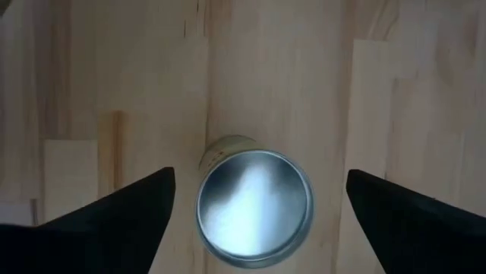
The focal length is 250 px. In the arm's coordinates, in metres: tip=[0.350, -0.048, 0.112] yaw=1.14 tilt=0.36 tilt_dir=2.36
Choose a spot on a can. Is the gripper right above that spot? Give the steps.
Can: pixel (255, 207)
Going straight down, the gripper lands at: (259, 176)
Offset right in the image ~ -0.001 m
Offset up in the image ~ -0.017 m
Image right, in the arm's axes = (cos(yaw), sin(yaw)) = (cos(1.14), sin(1.14)) = (0.418, 0.909)
Image up, in the arm's axes = (-sin(yaw), cos(yaw)) = (-0.909, 0.418)
Move = offset right * image right + offset up * image up = -0.001 * (0.418, 0.909) + (-0.017) * (-0.909, 0.418) = (0.015, -0.008) m
Goal = tip + move = (0.350, -0.048) + (0.015, -0.008) = (0.365, -0.056) m
Distance to move = sqrt(0.015**2 + (-0.008)**2) = 0.017 m
Lined up (within 0.02 m)? 0.017 < 0.02, so yes
